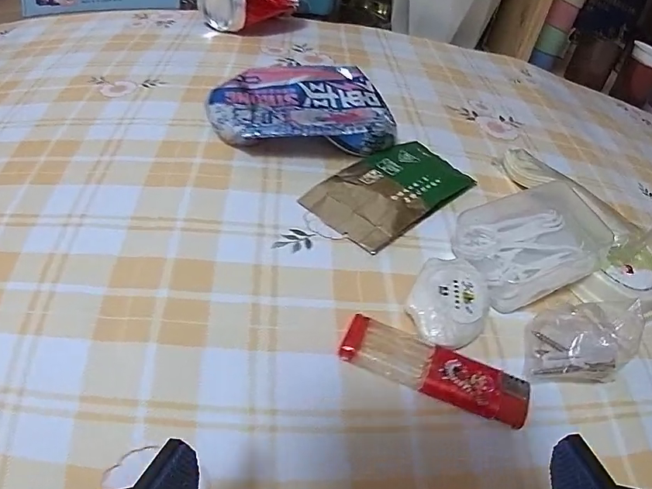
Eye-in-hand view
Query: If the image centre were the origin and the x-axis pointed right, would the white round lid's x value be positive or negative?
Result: positive
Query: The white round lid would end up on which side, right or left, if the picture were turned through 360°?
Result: right
